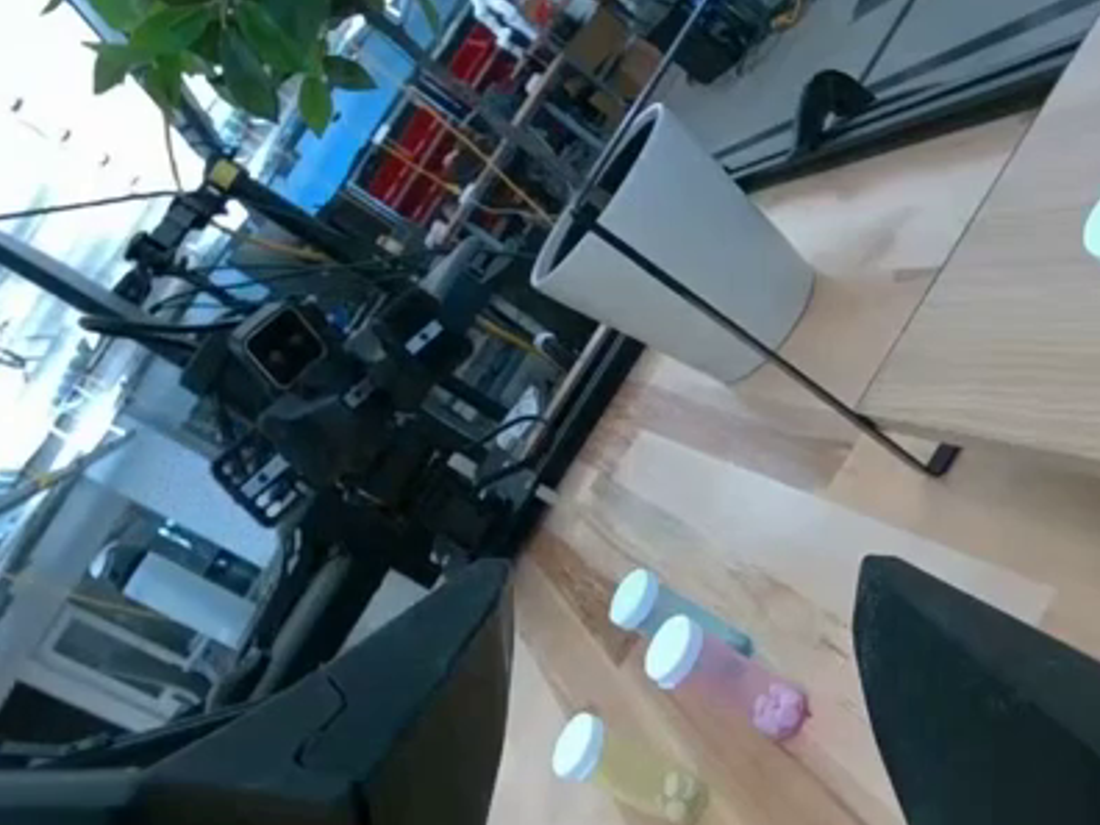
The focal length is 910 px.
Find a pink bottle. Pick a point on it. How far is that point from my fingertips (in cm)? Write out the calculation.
Where the fingertips would meet: at (693, 601), depth ≈ 10.9 cm
Pink bottle: at (698, 665), depth ≈ 33.3 cm
Ahead = object depth - fingertip depth = 33.3 - 10.9 = 22.4 cm
Right of the fingertips ≈ 2.4 cm
Down from the fingertips ≈ 6.2 cm
Distance = √(ahead² + right² + down²) = √(22.4² + 2.4² + 6.2²) = 23.4 cm
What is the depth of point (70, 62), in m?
3.90
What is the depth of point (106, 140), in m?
3.97
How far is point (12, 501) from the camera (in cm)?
385.6
